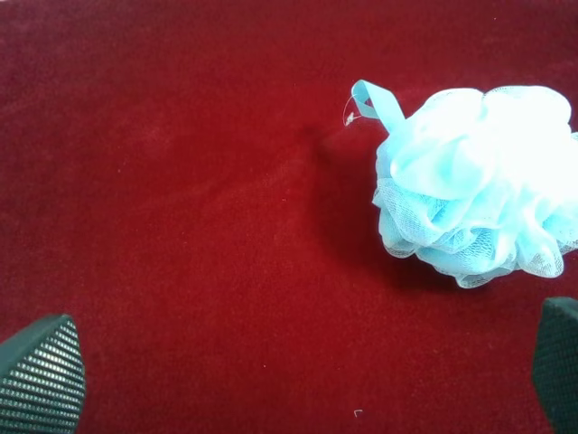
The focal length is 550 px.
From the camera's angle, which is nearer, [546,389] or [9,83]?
[546,389]

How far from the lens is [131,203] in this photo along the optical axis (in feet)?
1.441

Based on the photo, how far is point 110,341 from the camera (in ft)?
1.239

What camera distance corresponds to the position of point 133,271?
1.333 feet

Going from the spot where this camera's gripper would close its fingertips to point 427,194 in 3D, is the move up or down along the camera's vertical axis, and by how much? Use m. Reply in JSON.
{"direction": "up", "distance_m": 0.042}

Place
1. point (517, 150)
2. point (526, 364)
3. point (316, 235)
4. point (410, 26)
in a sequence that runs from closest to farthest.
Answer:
point (517, 150), point (526, 364), point (316, 235), point (410, 26)

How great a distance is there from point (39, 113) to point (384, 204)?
0.324 meters

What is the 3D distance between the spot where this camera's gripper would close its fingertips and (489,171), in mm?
225

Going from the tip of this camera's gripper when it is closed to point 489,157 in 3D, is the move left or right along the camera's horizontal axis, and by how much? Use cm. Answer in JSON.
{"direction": "right", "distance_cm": 10.8}

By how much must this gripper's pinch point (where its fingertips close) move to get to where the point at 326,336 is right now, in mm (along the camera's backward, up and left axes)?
(-255, -53, -20)

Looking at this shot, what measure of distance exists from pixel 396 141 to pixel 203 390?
0.203 meters

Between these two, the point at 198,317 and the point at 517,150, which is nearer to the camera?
the point at 517,150

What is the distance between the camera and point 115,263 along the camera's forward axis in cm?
41.1

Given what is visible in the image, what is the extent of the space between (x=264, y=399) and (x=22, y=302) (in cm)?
18.7

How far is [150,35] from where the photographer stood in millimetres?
549

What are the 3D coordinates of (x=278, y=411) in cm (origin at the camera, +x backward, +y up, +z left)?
(-34.9, -12.2, 0.8)

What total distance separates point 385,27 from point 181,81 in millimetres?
206

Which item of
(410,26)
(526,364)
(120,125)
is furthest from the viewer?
(410,26)

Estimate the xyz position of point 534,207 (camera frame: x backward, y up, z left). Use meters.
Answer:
(-0.317, 0.006, -0.138)

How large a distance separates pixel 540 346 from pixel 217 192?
348 millimetres

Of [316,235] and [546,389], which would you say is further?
[316,235]

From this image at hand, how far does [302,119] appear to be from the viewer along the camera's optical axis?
1.588 feet

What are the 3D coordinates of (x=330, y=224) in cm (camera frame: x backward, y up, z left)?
(-42.4, -0.5, -3.0)

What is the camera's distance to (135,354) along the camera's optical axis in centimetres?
37.2

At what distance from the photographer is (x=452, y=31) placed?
542mm

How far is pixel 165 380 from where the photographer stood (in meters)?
0.362

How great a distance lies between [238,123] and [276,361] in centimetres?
21.6
